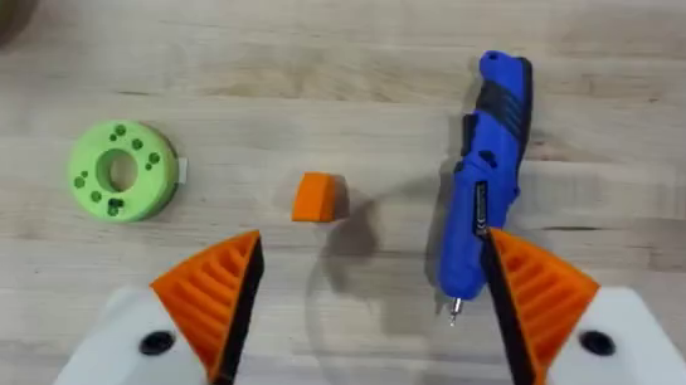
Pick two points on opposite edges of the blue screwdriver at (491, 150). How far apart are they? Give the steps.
True size ~ 19.9 cm
Edges: (465, 299), (508, 56)
Size in the image = sqrt((508 - 465)**2 + (299 - 56)**2) = 247 px
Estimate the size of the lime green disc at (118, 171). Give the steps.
True size ~ 9.3 cm
Edges: (68, 171), (178, 171)
Size in the image = 178 - 68 = 110 px
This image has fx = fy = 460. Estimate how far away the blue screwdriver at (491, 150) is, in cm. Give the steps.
Depth = focal length * true size / size in the image = 460 * 19.9 / 247 = 37.1 cm
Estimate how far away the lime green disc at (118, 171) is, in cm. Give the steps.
Depth = focal length * true size / size in the image = 460 * 9.3 / 110 = 38.9 cm
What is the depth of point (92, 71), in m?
0.418
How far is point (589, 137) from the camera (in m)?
0.403
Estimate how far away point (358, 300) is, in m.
0.409
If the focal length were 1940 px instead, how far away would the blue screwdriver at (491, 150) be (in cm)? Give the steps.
Depth = focal length * true size / size in the image = 1940 * 19.9 / 247 = 156.3 cm
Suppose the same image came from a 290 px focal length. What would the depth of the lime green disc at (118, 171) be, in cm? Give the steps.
Depth = focal length * true size / size in the image = 290 * 9.3 / 110 = 24.5 cm
